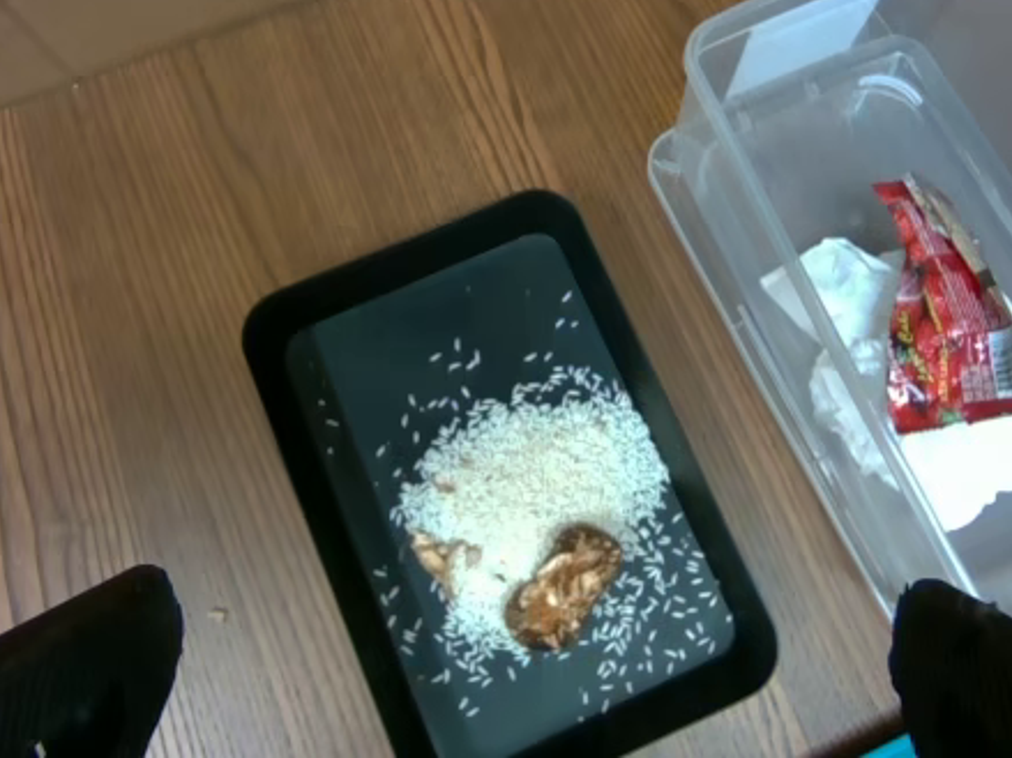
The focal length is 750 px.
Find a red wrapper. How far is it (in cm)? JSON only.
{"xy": [964, 376], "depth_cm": 35.9}
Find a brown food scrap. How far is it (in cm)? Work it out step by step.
Position in the image: (549, 607)
Edges: (526, 644), (602, 531)
Size in pixels = √((602 - 526)² + (644 - 531)²) = 136 px
True size ≈ 6.9 cm
Distance from the camera = focal length · true size / size in pixels = 750 · 6.9 / 136 = 38.1 cm
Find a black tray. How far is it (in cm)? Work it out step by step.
Position in the image: (478, 284)
Edges: (327, 572), (678, 430)
Size in pixels = √((678 - 327)² + (572 - 430)²) = 379 px
True size ≈ 20.0 cm
Distance from the camera = focal length · true size / size in pixels = 750 · 20.0 / 379 = 39.6 cm
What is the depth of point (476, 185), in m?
0.437
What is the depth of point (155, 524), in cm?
39.5
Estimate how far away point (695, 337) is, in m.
0.421
